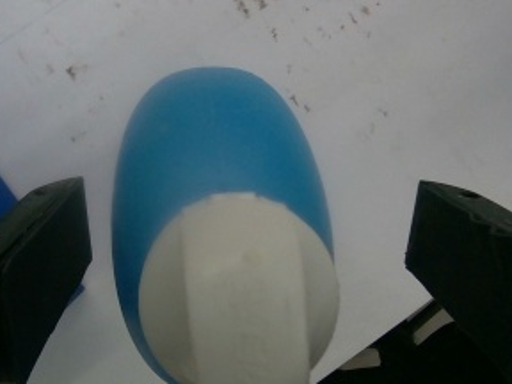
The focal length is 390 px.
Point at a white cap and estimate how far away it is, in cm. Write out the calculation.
Location: (240, 285)
Opposite edges: (141, 288), (336, 288)
Size in pixels = 336 − 141 = 195 px
True size ≈ 2.7 cm
Distance from the camera = focal length × true size ÷ size in pixels = 390 × 2.7 ÷ 195 = 5.4 cm
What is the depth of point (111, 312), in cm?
24.9
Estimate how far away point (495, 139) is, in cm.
25.9
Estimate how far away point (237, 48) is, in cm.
25.0
